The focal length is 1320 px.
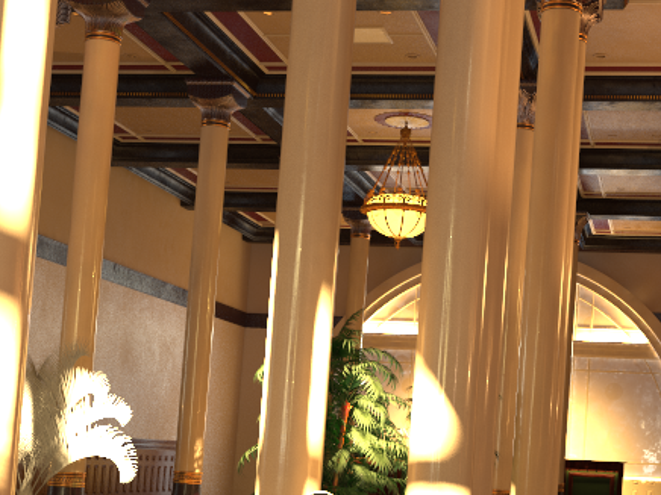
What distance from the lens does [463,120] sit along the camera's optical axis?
276 inches

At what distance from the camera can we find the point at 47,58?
13.1 ft

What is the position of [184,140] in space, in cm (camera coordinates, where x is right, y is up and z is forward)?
(-236, 171, 2203)

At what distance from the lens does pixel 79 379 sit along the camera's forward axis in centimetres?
1300

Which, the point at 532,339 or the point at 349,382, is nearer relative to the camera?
the point at 349,382

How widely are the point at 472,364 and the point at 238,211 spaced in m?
19.7

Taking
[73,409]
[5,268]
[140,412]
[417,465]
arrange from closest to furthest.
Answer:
[5,268] → [417,465] → [73,409] → [140,412]

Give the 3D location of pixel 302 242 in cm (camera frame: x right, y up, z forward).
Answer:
(-14, 2, 711)

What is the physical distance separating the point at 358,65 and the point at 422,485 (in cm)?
1092

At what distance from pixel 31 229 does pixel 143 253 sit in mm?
20857

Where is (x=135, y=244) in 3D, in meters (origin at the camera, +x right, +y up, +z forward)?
(-3.46, 0.02, 24.25)

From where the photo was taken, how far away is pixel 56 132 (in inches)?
837

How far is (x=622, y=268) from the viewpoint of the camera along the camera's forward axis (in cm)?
2834

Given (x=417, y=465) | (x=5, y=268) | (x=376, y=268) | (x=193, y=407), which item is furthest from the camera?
(x=376, y=268)

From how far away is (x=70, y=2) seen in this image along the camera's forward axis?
45.9 feet

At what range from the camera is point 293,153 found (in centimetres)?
722

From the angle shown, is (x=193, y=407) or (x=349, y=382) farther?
(x=193, y=407)

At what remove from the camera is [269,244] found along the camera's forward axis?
30470mm

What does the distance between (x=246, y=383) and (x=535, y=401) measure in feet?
62.7

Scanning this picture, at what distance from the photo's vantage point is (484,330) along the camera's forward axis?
7.64 m

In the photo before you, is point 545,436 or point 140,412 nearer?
point 545,436

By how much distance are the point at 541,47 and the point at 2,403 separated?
8954 millimetres

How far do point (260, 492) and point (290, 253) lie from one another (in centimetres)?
129
